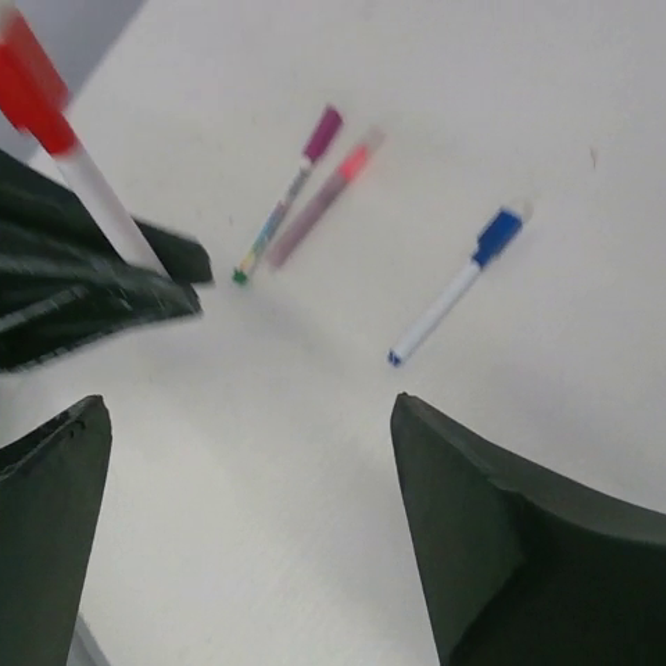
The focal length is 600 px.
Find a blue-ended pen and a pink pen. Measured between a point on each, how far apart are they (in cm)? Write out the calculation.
Blue-ended pen: pixel (496, 236), depth ≈ 32.3 cm
Pink pen: pixel (353, 165), depth ≈ 39.5 cm
Offset in the image plane ≈ 8.8 cm
Depth offset = 39.5 - 32.3 = 7.2 cm
Straight-line distance = sqrt(offset in the image plane^2 + depth offset^2) = sqrt(8.8^2 + 7.2^2) = 11.4 cm
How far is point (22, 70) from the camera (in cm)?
12.9
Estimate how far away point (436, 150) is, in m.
0.373
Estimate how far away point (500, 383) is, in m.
0.307
